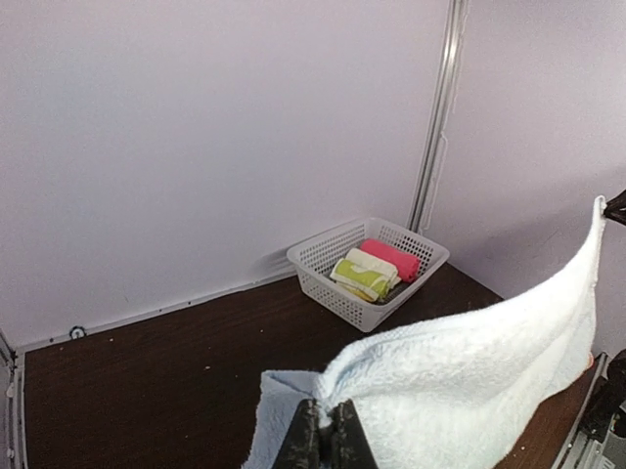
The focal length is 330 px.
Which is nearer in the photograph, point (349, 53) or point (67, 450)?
point (67, 450)

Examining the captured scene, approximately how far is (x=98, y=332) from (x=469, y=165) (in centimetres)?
104.2

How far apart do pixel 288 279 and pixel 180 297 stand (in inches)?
10.29

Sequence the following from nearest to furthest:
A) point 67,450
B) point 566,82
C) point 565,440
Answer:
point 67,450 → point 565,440 → point 566,82

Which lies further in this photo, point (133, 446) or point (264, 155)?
point (264, 155)

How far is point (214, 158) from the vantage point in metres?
0.596

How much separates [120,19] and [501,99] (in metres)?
0.896

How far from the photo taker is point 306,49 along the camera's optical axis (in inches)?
23.42

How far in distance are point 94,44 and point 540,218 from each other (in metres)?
1.033

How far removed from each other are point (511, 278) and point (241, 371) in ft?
2.480

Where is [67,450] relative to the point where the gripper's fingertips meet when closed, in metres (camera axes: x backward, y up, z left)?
(-0.234, -0.259, 0.384)

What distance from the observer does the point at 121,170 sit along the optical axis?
0.494 meters

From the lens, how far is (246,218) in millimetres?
700

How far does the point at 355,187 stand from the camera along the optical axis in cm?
85.5

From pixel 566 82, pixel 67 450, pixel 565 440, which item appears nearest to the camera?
pixel 67 450

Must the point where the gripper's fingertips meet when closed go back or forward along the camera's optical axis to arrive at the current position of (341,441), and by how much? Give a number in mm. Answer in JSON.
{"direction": "back", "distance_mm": 24}

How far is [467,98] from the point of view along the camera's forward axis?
83.7 cm

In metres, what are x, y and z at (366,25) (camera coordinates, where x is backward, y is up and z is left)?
(-0.644, 0.507, -0.105)

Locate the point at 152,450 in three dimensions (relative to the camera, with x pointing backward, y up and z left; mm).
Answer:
(-374, -302, 247)

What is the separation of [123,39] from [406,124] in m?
0.734

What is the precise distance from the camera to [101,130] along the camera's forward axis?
44.1 centimetres

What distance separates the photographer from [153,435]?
1.305 ft

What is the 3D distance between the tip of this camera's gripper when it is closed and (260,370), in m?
0.498

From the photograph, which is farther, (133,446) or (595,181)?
(595,181)

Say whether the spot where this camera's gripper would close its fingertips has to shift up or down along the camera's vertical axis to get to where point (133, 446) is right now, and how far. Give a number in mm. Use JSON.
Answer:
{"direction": "down", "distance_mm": 247}

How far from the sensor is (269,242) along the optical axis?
76.4 cm

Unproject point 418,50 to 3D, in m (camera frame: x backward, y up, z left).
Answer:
(-0.767, 0.531, -0.265)
